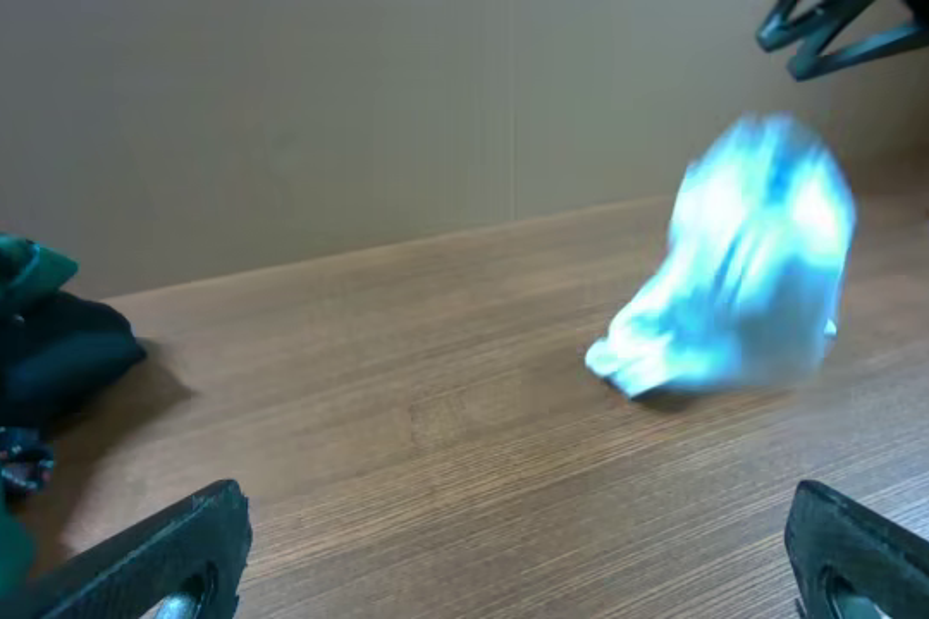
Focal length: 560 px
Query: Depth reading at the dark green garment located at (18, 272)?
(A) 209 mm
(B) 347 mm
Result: (B) 347 mm
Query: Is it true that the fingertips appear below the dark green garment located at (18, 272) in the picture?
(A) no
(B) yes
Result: (B) yes
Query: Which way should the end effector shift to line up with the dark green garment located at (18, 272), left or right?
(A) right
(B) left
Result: (B) left
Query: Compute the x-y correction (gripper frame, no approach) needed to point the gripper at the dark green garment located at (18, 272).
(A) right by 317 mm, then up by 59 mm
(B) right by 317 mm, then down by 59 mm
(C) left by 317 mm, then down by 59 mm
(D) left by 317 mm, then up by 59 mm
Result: (C) left by 317 mm, then down by 59 mm
